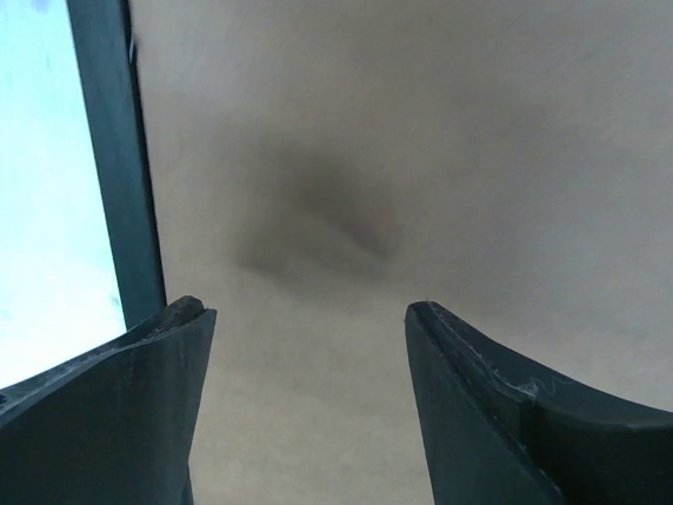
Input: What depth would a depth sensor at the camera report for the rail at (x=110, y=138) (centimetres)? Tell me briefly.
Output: Roughly 15.6 cm.
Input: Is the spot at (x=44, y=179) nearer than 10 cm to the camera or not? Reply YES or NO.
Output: NO
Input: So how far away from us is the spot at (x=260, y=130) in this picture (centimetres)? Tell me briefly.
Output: Depth: 15.1 cm.
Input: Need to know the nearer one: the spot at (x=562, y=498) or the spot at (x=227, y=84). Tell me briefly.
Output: It's the spot at (x=562, y=498).
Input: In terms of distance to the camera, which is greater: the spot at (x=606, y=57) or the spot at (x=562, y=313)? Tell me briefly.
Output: Looks like the spot at (x=562, y=313).
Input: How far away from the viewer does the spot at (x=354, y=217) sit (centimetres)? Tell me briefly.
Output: Its depth is about 16.4 cm.
